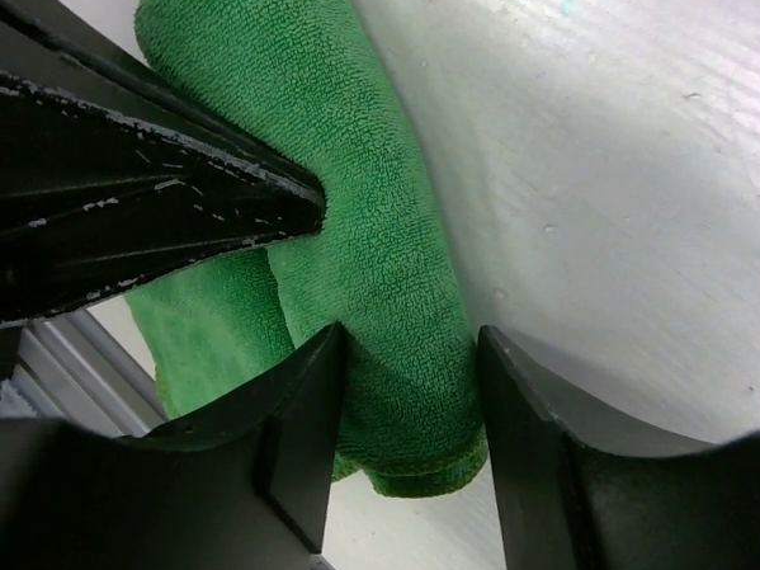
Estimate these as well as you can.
**How much does the wrist need to advance for the fingertips to be even with the bright green towel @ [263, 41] (metres)? Tell me briefly.**
The bright green towel is 0.045 meters ahead.

**In this wrist-cam shot, is the bright green towel right of the fingers?**
No.

